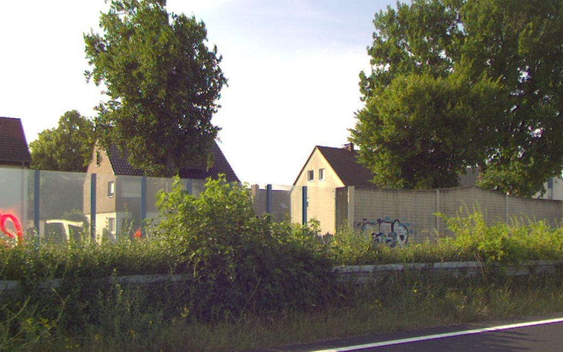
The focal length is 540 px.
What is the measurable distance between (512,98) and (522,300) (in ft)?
112

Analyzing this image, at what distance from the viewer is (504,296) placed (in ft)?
32.4

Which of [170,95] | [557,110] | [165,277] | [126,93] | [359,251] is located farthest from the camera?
[557,110]

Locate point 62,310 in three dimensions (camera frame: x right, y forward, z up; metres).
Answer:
(-2.53, 5.95, -1.48)

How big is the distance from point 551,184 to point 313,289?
245 ft

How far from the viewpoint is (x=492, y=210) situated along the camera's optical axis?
32.1m

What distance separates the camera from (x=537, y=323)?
8047 millimetres

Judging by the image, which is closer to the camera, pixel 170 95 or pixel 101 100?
pixel 170 95

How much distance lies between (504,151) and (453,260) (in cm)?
3208

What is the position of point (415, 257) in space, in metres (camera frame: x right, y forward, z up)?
(2.40, 9.87, -1.43)

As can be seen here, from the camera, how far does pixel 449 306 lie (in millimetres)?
8840

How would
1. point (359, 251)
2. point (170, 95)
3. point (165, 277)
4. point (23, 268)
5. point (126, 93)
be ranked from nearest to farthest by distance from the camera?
point (23, 268) → point (165, 277) → point (359, 251) → point (170, 95) → point (126, 93)

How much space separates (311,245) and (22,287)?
4.26 meters

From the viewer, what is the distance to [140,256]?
6903 millimetres

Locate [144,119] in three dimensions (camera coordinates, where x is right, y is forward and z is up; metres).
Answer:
(-6.61, 25.71, 2.60)

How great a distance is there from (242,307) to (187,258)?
3.42 feet

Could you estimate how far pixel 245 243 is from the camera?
23.4 feet

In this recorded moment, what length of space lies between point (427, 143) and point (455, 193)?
5.08 metres

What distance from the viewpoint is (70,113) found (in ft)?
232

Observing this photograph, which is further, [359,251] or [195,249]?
[359,251]

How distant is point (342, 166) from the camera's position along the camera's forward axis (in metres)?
56.8

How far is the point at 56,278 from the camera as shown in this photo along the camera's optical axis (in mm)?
6129
